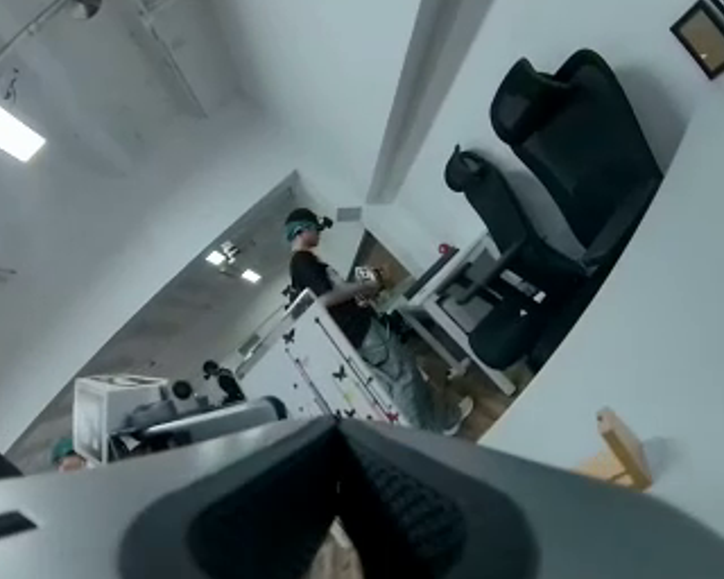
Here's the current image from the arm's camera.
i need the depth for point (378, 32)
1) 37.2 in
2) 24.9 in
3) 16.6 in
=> 1
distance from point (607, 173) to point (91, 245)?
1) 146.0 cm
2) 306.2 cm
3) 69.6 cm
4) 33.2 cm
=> 2
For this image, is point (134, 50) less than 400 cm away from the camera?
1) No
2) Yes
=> 2
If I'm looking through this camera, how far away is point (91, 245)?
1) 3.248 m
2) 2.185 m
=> 2
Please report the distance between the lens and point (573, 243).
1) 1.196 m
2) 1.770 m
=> 1
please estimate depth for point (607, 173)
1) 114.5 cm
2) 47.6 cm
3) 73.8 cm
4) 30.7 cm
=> 3
